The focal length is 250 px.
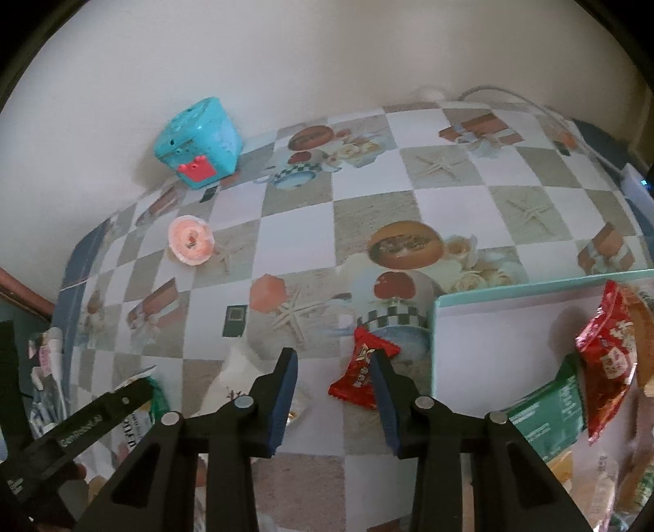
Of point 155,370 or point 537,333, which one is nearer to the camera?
point 537,333

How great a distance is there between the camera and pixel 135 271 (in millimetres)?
241

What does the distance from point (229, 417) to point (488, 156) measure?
26.9 cm

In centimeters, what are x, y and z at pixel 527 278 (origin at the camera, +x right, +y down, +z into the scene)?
(13.2, -0.7, 13.2)

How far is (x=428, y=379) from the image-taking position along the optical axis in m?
0.129

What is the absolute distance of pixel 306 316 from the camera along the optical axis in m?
0.164

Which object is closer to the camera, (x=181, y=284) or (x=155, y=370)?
(x=155, y=370)

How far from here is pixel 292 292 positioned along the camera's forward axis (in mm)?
173

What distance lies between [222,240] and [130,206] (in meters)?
0.296

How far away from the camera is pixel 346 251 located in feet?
0.576

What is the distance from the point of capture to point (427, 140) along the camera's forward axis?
0.203 meters

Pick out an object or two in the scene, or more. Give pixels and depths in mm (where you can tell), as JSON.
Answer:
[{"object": "green packet", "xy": [548, 405]}, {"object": "larger red packet", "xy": [609, 352]}, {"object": "white packet", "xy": [237, 377], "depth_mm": 143}, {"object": "teal-rimmed tray", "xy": [531, 287], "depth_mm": 106}, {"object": "small red snack packet", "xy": [362, 370], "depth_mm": 136}]

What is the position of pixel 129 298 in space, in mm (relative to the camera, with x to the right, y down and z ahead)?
(-239, 11, 227)

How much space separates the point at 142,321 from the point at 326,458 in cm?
22.0

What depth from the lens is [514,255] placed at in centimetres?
14.1

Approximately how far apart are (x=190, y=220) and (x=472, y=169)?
256mm

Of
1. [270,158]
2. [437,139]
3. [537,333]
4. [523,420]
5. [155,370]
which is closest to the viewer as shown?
[523,420]

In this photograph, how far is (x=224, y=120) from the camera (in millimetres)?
225
